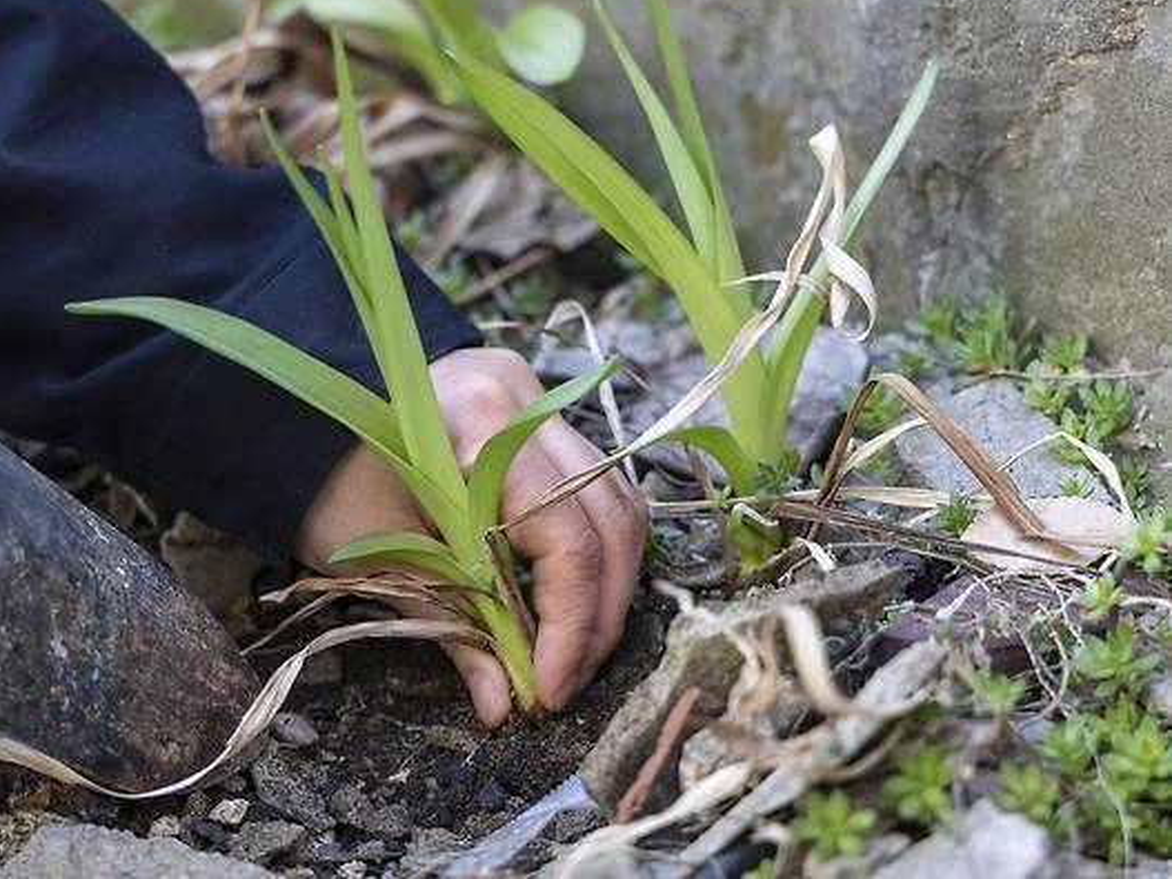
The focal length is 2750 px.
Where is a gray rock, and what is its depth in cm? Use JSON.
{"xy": [717, 666], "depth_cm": 75.7}
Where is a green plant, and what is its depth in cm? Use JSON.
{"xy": [396, 415], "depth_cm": 86.1}
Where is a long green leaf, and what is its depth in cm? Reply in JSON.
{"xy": [394, 308], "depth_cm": 84.1}
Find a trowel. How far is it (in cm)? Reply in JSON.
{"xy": [14, 601], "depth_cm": 79.9}
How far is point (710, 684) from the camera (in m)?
0.761
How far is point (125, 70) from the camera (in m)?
1.003
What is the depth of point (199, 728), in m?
0.862
